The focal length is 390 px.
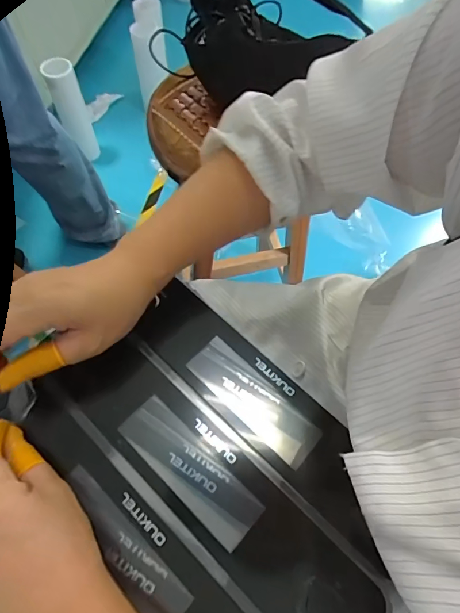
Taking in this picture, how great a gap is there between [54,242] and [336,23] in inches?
40.42

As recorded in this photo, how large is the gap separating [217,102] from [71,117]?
1.014 metres

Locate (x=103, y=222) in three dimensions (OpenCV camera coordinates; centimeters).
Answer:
(-38.9, -25.7, 119.7)

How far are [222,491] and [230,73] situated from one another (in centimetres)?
50.3

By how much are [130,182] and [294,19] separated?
1.151m

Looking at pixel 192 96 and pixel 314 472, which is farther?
pixel 192 96

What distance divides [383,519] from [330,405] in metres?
0.163

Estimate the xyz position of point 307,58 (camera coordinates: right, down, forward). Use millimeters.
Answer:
(94, -303, 477)

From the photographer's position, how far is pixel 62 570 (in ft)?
0.686

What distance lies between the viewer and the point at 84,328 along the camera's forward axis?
0.865 ft

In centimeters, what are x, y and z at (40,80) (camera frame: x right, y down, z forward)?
(-58.2, -69.4, 120.0)

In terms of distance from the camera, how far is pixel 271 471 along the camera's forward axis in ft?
0.962

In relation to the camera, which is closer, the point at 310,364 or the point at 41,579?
the point at 41,579

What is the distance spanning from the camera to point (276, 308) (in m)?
0.485

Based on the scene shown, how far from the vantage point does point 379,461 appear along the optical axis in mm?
226

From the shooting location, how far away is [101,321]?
269 mm

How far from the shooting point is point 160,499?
0.277 metres

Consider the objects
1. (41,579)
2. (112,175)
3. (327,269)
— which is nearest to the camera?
(41,579)

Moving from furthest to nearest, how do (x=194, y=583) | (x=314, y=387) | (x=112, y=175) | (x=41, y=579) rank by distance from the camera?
(x=112, y=175) → (x=314, y=387) → (x=194, y=583) → (x=41, y=579)

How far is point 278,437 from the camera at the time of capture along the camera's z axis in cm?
30.5

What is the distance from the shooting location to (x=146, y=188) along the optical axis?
1559 millimetres

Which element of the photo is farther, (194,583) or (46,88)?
(46,88)

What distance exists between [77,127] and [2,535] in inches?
58.40
